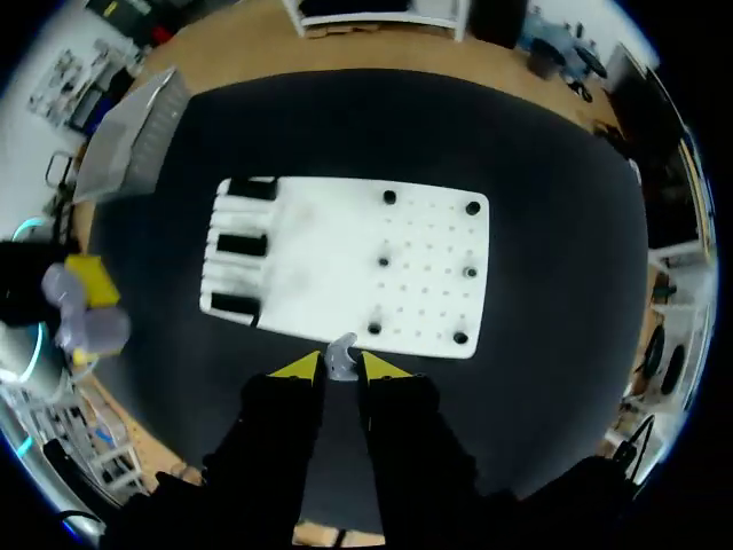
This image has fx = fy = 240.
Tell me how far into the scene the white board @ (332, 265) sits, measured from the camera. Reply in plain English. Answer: In camera coordinates, the white board @ (332, 265) has a depth of 22.3 centimetres.
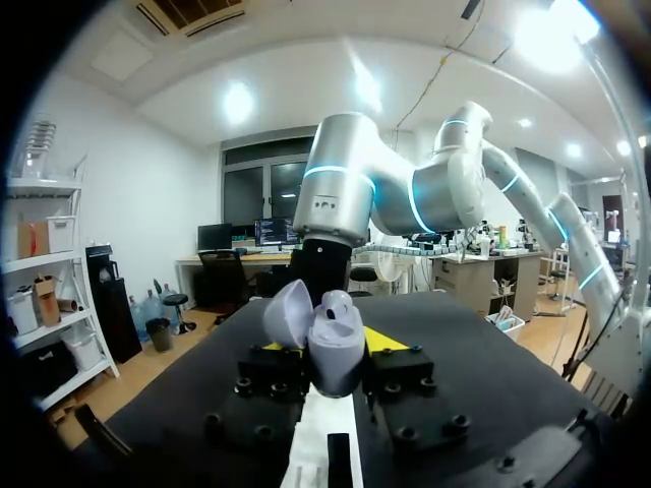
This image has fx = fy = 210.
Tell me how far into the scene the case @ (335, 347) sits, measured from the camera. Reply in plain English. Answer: In camera coordinates, the case @ (335, 347) has a depth of 9.3 centimetres.
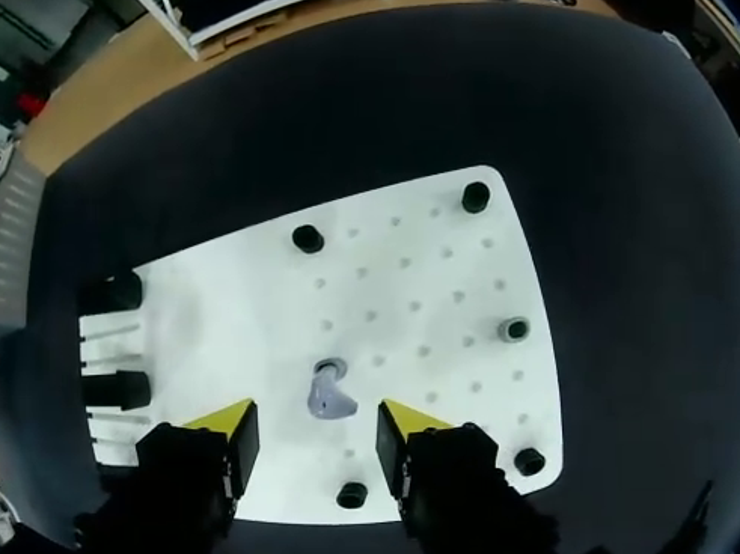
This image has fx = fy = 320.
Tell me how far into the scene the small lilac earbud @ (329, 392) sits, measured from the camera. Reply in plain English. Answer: In camera coordinates, the small lilac earbud @ (329, 392) has a depth of 10.7 centimetres.
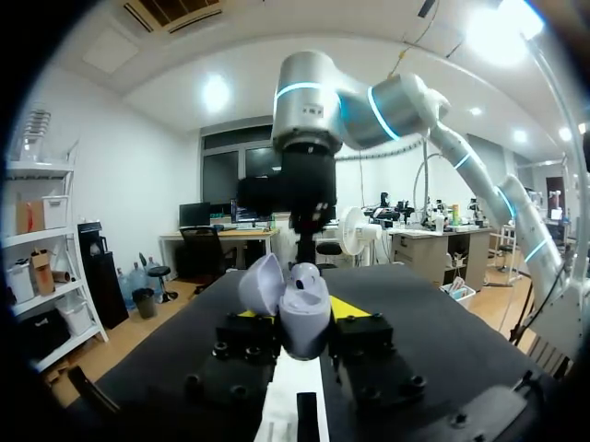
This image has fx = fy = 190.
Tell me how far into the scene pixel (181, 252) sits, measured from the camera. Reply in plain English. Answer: In camera coordinates, pixel (181, 252) has a depth of 256.9 centimetres.
